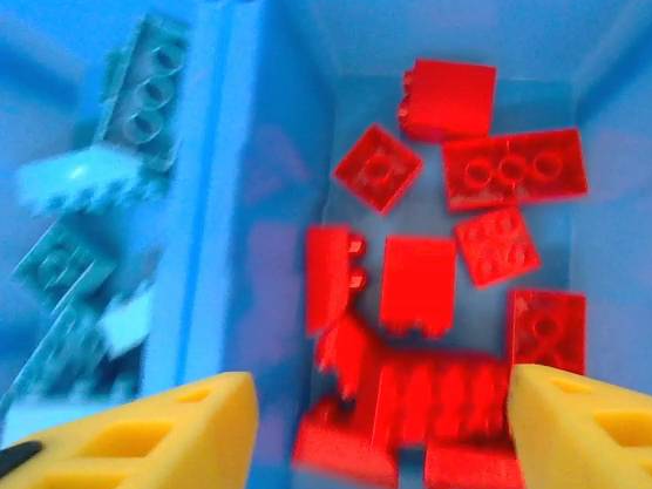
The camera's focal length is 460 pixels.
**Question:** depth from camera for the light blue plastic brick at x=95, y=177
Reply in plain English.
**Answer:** The depth of the light blue plastic brick at x=95, y=177 is 22.2 cm.

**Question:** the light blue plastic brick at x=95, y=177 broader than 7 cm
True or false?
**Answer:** false

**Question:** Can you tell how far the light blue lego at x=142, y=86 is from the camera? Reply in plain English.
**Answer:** The light blue lego at x=142, y=86 has a depth from the camera of 20.7 cm.

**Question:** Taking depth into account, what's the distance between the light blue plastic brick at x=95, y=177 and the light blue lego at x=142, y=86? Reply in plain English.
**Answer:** Straight-line distance, the light blue plastic brick at x=95, y=177 to the light blue lego at x=142, y=86: 5.3 cm.

